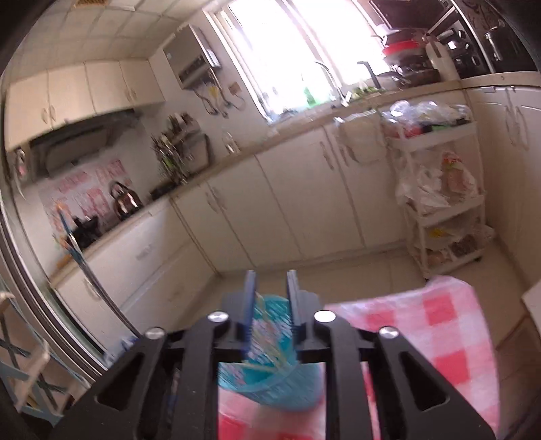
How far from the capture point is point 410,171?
577 millimetres

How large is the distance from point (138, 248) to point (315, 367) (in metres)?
1.24

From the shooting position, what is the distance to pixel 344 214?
1.01 m

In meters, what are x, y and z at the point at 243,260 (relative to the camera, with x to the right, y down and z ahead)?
(-0.197, 0.234, 1.435)

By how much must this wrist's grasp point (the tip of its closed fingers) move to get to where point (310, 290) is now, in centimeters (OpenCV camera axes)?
(20.6, 31.1, 96.0)

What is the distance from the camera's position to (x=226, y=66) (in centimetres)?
126.5

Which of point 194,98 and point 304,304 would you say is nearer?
point 304,304

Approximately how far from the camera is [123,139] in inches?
59.93

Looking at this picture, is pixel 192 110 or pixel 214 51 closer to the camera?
pixel 214 51

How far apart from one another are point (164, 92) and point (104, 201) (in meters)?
1.17

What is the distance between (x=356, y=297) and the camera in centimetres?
89.0

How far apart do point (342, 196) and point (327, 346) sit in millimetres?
977

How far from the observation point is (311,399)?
207 millimetres

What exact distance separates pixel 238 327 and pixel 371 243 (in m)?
1.10

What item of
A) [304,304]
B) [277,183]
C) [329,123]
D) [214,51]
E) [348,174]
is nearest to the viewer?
[304,304]

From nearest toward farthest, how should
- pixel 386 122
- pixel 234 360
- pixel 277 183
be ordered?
pixel 234 360, pixel 386 122, pixel 277 183

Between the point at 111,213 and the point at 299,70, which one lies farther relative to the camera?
the point at 111,213

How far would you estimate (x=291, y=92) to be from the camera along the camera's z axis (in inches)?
51.46

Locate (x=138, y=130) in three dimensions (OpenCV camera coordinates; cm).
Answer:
(-137.0, -98.2, 164.9)

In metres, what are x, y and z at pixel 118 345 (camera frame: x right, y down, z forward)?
(-0.851, 0.660, 0.773)

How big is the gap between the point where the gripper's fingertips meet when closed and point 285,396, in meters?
0.16

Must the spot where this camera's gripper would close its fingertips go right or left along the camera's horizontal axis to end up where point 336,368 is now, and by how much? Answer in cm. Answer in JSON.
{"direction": "right", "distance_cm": 1.9}

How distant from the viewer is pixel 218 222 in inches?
52.51

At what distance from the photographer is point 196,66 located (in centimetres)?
117.0

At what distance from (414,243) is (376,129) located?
0.54 metres

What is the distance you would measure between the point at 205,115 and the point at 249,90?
441mm

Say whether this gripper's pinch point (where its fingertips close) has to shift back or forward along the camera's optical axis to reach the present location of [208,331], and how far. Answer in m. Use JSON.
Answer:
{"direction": "back", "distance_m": 0.060}
